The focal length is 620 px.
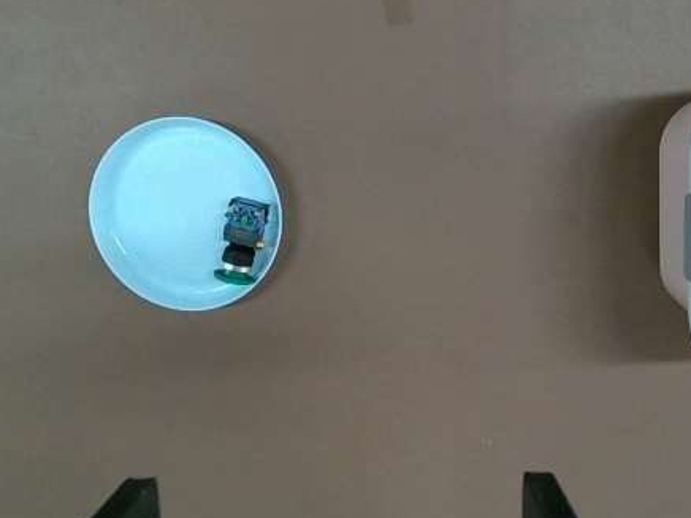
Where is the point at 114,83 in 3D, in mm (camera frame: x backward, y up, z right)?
(-584, 164, -215)

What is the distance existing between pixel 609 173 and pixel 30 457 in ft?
2.179

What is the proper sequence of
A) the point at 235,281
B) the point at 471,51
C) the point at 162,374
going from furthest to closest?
the point at 162,374, the point at 235,281, the point at 471,51

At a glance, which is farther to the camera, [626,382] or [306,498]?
[306,498]

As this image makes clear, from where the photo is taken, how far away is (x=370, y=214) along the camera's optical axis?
58.4 centimetres

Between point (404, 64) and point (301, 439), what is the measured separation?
38.8 cm

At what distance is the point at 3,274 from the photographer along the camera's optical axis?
639 millimetres

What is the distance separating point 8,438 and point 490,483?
1.689 ft

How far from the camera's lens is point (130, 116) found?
59.0cm

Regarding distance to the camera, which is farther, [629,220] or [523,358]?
[523,358]

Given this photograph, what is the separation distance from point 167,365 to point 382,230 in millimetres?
262

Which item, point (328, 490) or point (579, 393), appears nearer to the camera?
point (579, 393)

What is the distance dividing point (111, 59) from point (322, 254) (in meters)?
0.266

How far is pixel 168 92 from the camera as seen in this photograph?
1.906ft

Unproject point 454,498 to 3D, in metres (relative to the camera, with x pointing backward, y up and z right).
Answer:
(-0.638, -0.251, 0.114)

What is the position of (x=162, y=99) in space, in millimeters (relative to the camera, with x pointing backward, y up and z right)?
(-582, 150, -170)

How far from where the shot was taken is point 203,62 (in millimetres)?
571

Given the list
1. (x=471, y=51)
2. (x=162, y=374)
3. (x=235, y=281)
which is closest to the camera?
(x=471, y=51)

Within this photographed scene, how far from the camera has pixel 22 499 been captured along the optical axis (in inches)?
27.30

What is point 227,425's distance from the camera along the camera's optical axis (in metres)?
0.648

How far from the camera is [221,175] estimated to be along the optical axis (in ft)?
1.935

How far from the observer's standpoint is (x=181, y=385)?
644mm

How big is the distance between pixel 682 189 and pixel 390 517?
438 mm
